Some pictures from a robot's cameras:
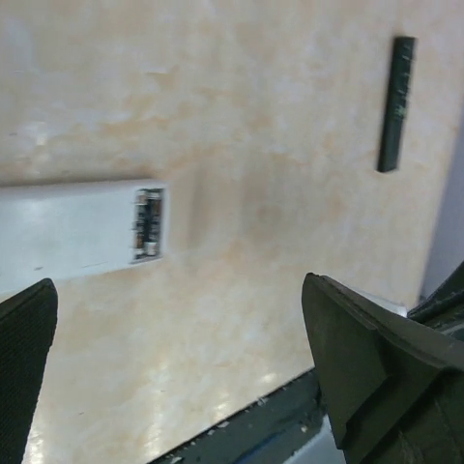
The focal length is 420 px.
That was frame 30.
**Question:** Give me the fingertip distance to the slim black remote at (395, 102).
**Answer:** 0.441 m.

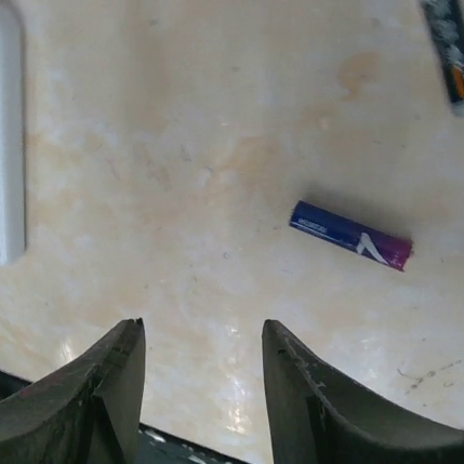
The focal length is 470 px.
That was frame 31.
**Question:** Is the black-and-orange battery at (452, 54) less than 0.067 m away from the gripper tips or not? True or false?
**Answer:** False.

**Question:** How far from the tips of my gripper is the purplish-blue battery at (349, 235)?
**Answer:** 0.062 m.

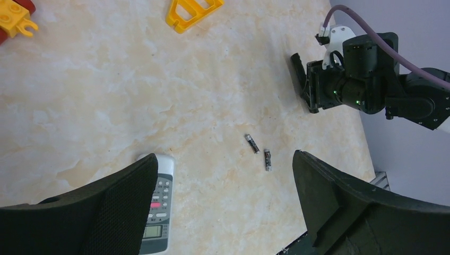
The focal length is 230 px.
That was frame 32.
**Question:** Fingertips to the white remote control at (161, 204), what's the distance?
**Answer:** 0.208 m.

